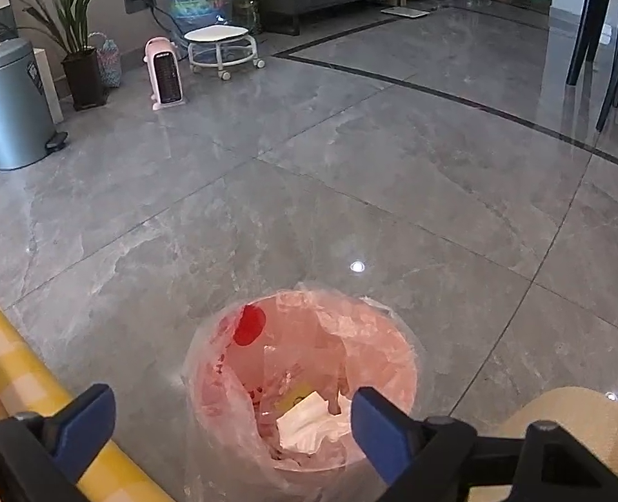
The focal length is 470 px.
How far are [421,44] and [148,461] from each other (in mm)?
2221

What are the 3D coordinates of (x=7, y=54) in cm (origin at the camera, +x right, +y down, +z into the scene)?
(-85.1, -59.8, 113.7)

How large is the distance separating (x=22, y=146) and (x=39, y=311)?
71.9 centimetres

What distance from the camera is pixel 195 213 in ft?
3.61

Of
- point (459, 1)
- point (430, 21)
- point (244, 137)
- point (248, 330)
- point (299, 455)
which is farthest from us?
point (459, 1)

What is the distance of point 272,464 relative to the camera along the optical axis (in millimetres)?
400

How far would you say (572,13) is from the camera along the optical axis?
118.59 inches

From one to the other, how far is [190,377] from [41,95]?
50.14 inches

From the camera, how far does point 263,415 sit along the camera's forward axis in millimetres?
518

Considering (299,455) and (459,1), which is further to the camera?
(459,1)

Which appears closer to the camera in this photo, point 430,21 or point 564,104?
point 564,104

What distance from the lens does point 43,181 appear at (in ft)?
4.07

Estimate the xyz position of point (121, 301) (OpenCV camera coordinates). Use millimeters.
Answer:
(-357, 95, 881)

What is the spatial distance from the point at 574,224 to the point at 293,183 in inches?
28.73

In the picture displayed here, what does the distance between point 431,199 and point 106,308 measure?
77.4cm

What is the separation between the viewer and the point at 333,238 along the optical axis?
1031 millimetres

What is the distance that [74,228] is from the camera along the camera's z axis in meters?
1.07

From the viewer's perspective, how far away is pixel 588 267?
98.1 cm

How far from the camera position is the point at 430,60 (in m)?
2.00

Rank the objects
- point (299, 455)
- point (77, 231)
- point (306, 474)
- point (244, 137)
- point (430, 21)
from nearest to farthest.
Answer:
1. point (306, 474)
2. point (299, 455)
3. point (77, 231)
4. point (244, 137)
5. point (430, 21)

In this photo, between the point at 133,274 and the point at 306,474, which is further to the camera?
the point at 133,274

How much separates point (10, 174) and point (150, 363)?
0.95 metres

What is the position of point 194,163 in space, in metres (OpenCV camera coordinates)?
(-0.305, -0.239, 1.279)
